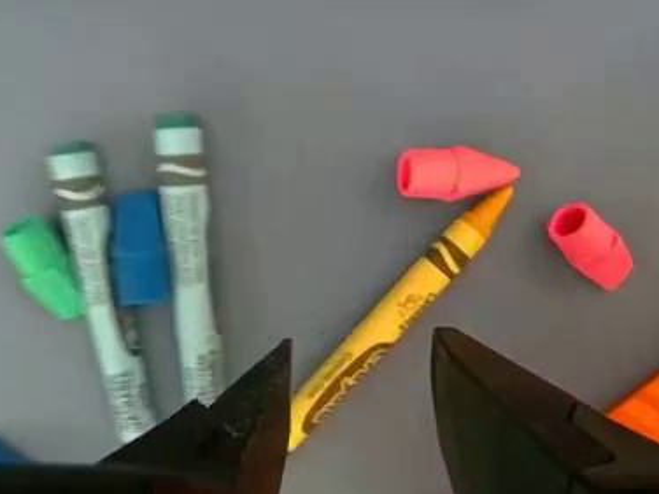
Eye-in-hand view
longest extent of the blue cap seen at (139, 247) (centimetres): 2.4
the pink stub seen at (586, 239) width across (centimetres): 1.1
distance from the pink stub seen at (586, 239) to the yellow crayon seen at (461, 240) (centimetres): 2.6
